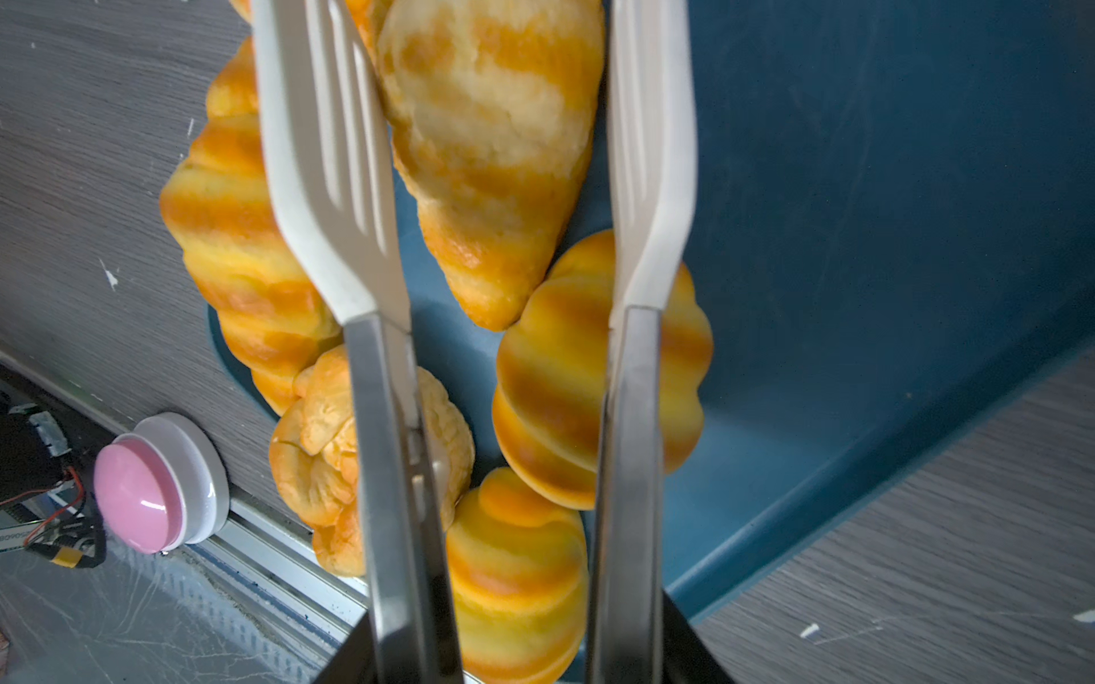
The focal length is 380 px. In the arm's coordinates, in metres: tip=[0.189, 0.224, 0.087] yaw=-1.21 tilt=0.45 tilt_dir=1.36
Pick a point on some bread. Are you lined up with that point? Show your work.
Bread: pixel (553, 352)
Going straight down, the gripper lands at: (551, 500)
Gap right in the image ~ 0.000 m
Gap up in the image ~ 0.045 m
Image right, in the arm's axes = (cos(yaw), sin(yaw)) = (cos(-1.21), sin(-1.21)) = (0.353, -0.936)
Image up, in the arm's axes = (-sin(yaw), cos(yaw)) = (0.936, 0.353)
Move = gap right * image right + gap up * image up = 0.000 * (0.353, -0.936) + 0.045 * (0.936, 0.353) = (0.042, 0.016) m
New position = tip + move = (0.189, 0.224) + (0.042, 0.016) = (0.231, 0.240) m
Distance to move = sqrt(0.042**2 + 0.016**2) = 0.045 m
Lined up (within 0.02 m)? 0.045 >= 0.02, so no
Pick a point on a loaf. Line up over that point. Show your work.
Loaf: pixel (313, 445)
Going straight down, the gripper lands at: (551, 500)
Gap right in the image ~ -0.093 m
Gap up in the image ~ 0.004 m
Image right, in the arm's axes = (cos(yaw), sin(yaw)) = (cos(-1.21), sin(-1.21)) = (0.353, -0.936)
Image up, in the arm's axes = (-sin(yaw), cos(yaw)) = (0.936, 0.353)
Move = gap right * image right + gap up * image up = -0.093 * (0.353, -0.936) + 0.004 * (0.936, 0.353) = (-0.029, 0.088) m
New position = tip + move = (0.189, 0.224) + (-0.029, 0.088) = (0.160, 0.312) m
Distance to move = sqrt((-0.029)**2 + 0.088**2) = 0.093 m
Lined up before moving (within 0.02 m)? 0.093 >= 0.02, so no
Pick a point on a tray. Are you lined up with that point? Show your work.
Tray: pixel (891, 252)
Going straight down, the gripper lands at: (551, 500)
Gap right in the image ~ 0.089 m
Gap up in the image ~ 0.070 m
Image right, in the arm's axes = (cos(yaw), sin(yaw)) = (cos(-1.21), sin(-1.21)) = (0.353, -0.936)
Image up, in the arm's axes = (-sin(yaw), cos(yaw)) = (0.936, 0.353)
Move = gap right * image right + gap up * image up = 0.089 * (0.353, -0.936) + 0.070 * (0.936, 0.353) = (0.097, -0.059) m
New position = tip + move = (0.189, 0.224) + (0.097, -0.059) = (0.286, 0.165) m
Distance to move = sqrt(0.097**2 + (-0.059)**2) = 0.114 m
Lined up (within 0.02 m)? 0.114 >= 0.02, so no
